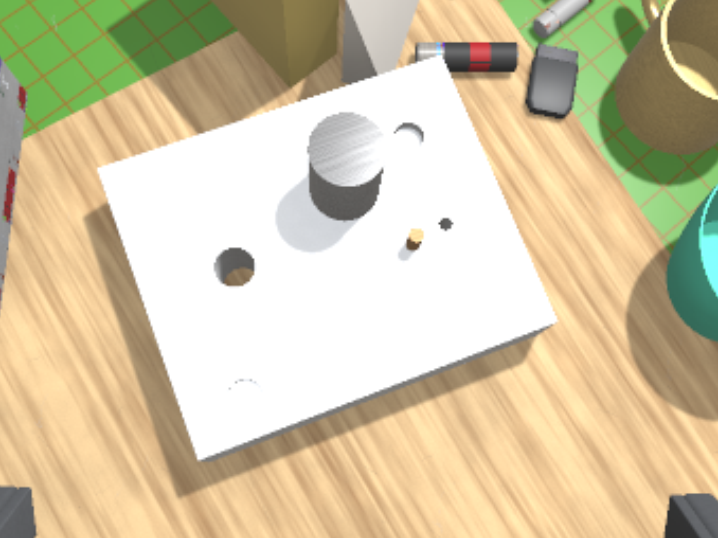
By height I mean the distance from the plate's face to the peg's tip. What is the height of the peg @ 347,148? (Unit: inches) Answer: 2
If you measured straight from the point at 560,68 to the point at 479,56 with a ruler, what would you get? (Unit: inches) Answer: 2
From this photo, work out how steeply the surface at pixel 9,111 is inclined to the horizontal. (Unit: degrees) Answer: 90
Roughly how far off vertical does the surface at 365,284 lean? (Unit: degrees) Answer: 90
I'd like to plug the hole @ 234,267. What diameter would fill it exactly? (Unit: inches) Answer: 1
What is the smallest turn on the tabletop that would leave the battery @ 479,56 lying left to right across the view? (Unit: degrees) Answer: 2
